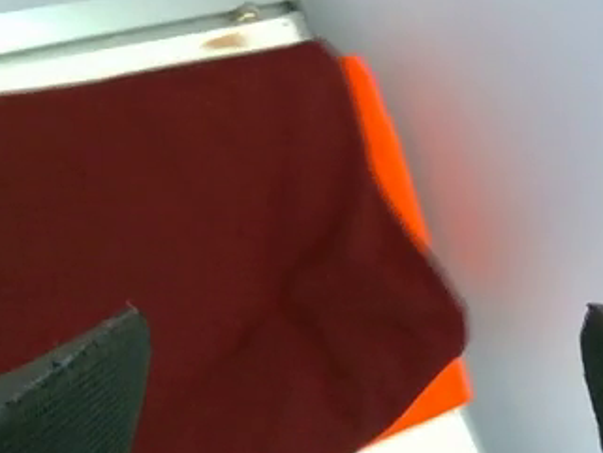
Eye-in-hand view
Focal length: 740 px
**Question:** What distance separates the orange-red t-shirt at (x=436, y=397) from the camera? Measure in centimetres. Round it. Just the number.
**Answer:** 43

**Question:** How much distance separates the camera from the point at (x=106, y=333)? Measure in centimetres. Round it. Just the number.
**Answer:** 13

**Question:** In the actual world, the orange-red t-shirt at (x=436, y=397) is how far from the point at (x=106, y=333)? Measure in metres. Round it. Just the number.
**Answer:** 0.33

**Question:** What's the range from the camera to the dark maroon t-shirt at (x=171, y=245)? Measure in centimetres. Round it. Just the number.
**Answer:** 37

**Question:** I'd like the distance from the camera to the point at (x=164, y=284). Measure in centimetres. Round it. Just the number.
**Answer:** 36

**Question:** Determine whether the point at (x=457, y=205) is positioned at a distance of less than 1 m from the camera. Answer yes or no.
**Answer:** yes

